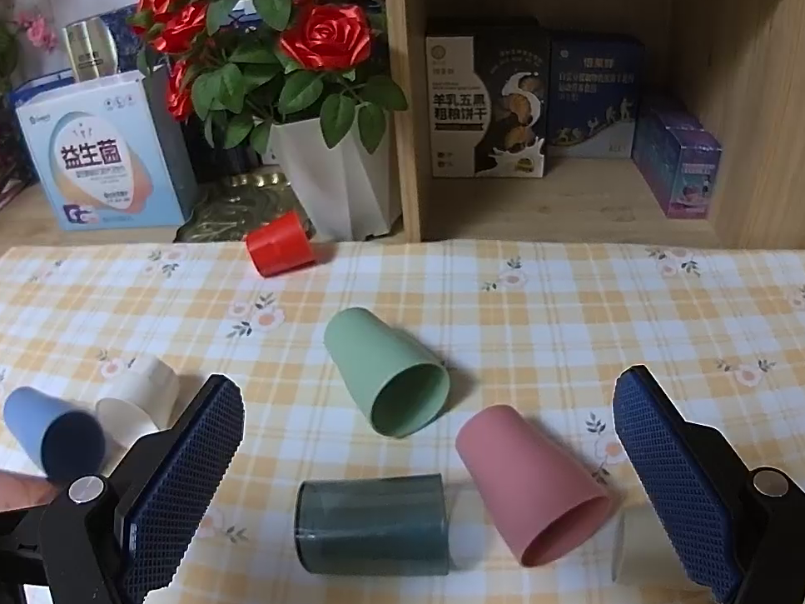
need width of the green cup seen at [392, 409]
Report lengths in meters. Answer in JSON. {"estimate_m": 0.064}
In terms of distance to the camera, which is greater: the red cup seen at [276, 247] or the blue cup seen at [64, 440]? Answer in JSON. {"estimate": "red cup"}
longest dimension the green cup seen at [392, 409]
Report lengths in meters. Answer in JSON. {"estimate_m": 0.116}
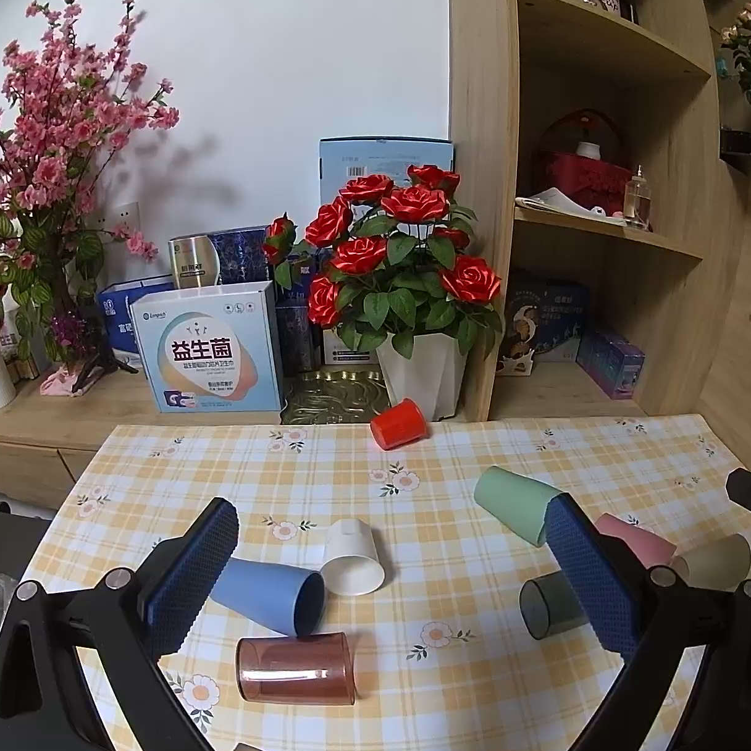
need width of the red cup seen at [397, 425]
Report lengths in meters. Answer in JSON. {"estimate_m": 0.079}
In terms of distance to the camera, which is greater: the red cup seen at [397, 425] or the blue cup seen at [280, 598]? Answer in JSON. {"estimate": "red cup"}
